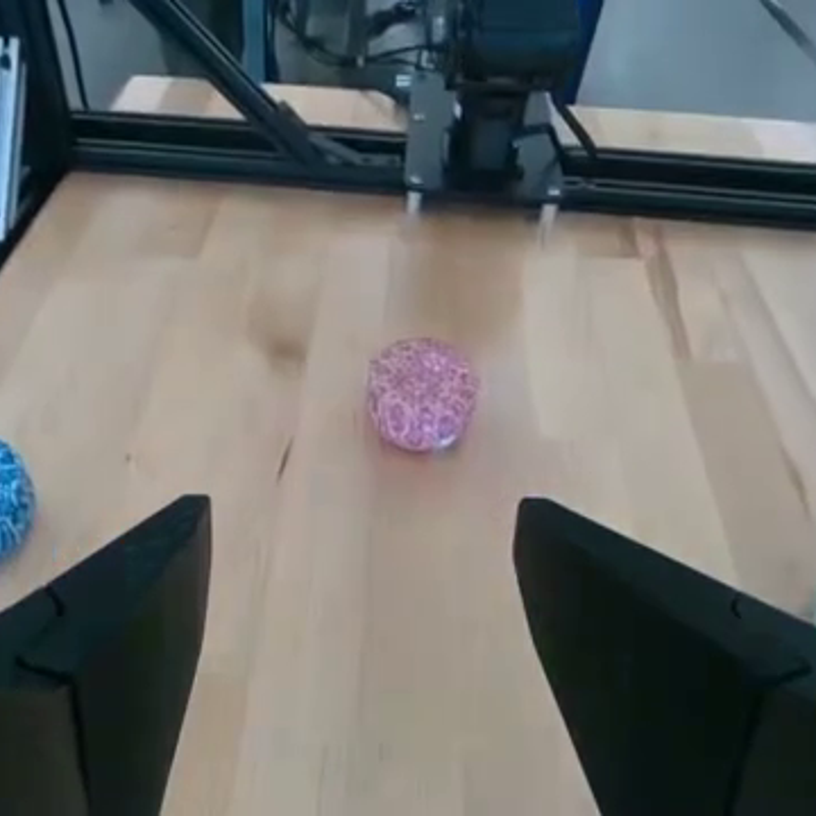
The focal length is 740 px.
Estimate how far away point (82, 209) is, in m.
0.587
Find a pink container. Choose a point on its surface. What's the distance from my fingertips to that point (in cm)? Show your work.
Where the fingertips would meet: at (374, 529), depth ~ 10.9 cm
Pink container: at (420, 375), depth ~ 40.7 cm
Forward = object depth - fingertip depth = 40.7 - 10.9 = 29.8 cm
Right of the fingertips ~ 5.5 cm
Down from the fingertips ~ -3.5 cm
Distance = sqrt(forward**2 + right**2 + down**2) = sqrt(29.8**2 + 5.5**2 + (-3.5)**2) = 30.5 cm
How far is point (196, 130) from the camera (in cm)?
63.1
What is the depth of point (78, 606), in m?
0.070
